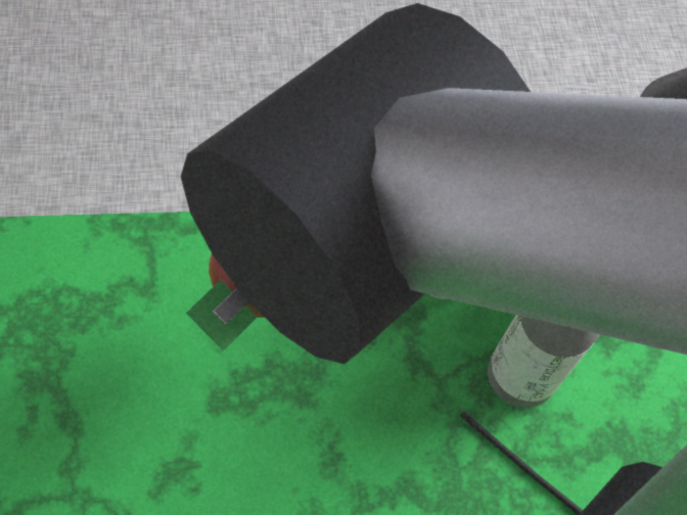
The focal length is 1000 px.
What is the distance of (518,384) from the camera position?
76.9 centimetres

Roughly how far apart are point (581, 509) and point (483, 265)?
47.1 cm

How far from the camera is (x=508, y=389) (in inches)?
30.91

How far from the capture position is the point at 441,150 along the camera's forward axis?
0.358 meters

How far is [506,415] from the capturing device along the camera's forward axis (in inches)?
31.36

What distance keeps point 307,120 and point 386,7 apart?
5.301 ft

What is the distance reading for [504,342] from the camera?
2.508 feet

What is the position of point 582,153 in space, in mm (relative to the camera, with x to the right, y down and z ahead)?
(76, -33, 319)

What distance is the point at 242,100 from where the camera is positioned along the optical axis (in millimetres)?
1796

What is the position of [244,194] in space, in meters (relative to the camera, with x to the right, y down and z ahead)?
(-0.038, -0.024, 0.385)

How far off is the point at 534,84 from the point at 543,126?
1.599m

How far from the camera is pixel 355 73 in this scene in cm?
40.1

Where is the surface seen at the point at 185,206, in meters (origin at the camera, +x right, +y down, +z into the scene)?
(-0.266, -0.085, 1.677)

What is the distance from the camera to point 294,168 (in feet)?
1.216

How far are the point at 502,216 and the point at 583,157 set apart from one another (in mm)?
34

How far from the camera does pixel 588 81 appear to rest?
1.901 m

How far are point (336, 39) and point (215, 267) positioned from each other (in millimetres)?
1293
